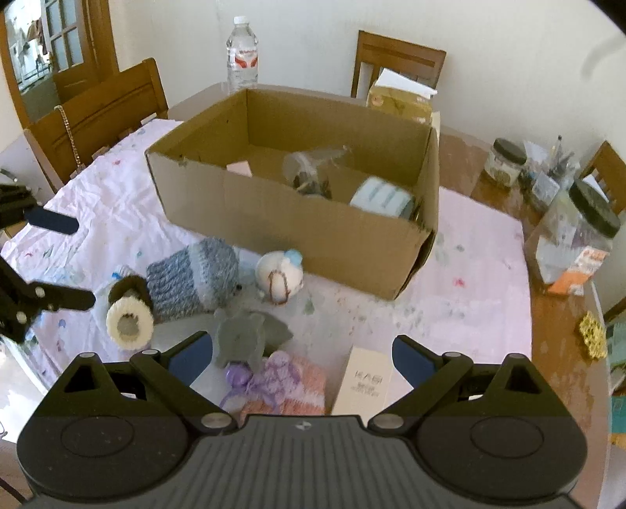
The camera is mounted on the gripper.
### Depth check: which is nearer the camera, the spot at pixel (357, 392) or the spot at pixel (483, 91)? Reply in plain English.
Between the spot at pixel (357, 392) and the spot at pixel (483, 91), the lens is nearest to the spot at pixel (357, 392).

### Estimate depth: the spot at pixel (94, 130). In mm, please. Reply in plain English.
The estimated depth of the spot at pixel (94, 130) from the camera is 485 millimetres.

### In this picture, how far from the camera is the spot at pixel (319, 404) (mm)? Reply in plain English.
In this image, the depth of the spot at pixel (319, 404) is roughly 199 millimetres.

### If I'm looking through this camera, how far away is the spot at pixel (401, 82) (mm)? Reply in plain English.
Judging by eye, the spot at pixel (401, 82) is 507 millimetres from the camera.

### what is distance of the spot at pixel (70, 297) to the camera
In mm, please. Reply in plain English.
The spot at pixel (70, 297) is at a depth of 152 millimetres.

